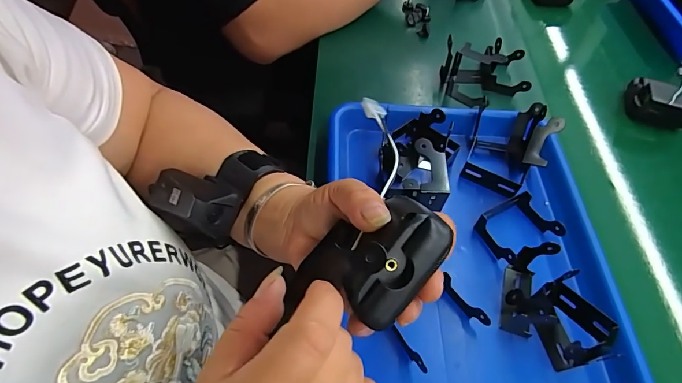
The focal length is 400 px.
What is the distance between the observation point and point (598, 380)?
298 mm

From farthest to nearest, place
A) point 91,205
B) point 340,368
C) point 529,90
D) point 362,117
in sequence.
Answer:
point 529,90 → point 362,117 → point 91,205 → point 340,368

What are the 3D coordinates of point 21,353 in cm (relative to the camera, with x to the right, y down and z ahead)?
(-13.7, 7.1, 18.5)

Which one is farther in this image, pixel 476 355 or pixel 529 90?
pixel 529 90

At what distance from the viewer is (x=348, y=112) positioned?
431mm

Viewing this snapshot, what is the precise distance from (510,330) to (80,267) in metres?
0.298

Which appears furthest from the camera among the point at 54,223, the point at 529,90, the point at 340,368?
the point at 529,90

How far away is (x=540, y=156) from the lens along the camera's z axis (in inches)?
14.84

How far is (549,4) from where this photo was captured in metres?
0.632

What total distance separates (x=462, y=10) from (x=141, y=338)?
2.021 ft

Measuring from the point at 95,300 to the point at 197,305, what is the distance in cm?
6.6

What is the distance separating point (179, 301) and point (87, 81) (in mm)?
143

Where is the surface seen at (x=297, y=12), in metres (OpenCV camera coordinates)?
(-0.050, -0.217, 0.497)

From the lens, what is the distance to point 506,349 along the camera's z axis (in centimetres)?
31.4

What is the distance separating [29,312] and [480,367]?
0.286 m

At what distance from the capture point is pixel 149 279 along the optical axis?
23.3cm

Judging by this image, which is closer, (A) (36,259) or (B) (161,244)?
(A) (36,259)

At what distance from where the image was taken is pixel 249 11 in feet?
1.598

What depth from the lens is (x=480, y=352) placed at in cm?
31.2

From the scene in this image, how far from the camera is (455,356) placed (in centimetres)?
30.6

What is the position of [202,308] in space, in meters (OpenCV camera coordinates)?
(-0.089, 0.077, 0.269)

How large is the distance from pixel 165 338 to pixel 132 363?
2.0 cm

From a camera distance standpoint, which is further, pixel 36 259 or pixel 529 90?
pixel 529 90
